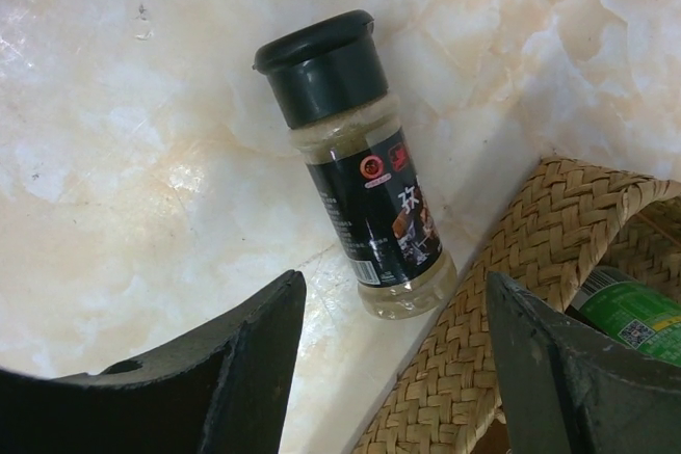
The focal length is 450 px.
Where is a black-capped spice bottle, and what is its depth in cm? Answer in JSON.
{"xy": [319, 64], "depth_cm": 13.4}
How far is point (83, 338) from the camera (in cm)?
17.7
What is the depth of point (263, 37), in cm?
16.1
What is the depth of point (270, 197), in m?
0.179
